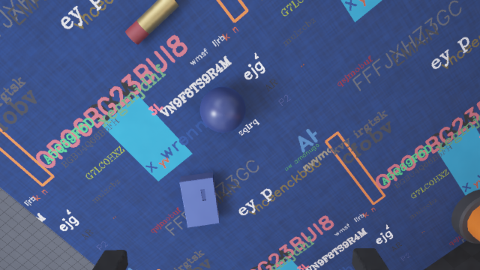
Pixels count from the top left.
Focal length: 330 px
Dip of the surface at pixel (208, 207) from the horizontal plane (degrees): 0
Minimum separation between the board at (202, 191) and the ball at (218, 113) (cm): 7.0
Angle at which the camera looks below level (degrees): 72
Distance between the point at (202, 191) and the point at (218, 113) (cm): 13.1
